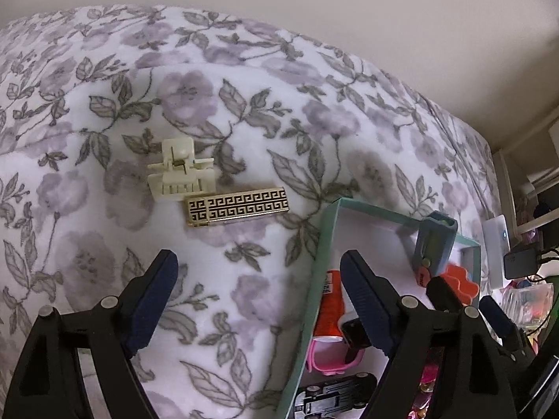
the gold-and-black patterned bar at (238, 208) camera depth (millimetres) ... 185
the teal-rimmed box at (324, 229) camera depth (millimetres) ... 194
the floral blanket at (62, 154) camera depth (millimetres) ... 183
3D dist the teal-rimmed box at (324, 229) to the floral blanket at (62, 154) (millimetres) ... 261
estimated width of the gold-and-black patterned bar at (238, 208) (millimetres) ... 21
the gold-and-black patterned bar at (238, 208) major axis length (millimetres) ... 81
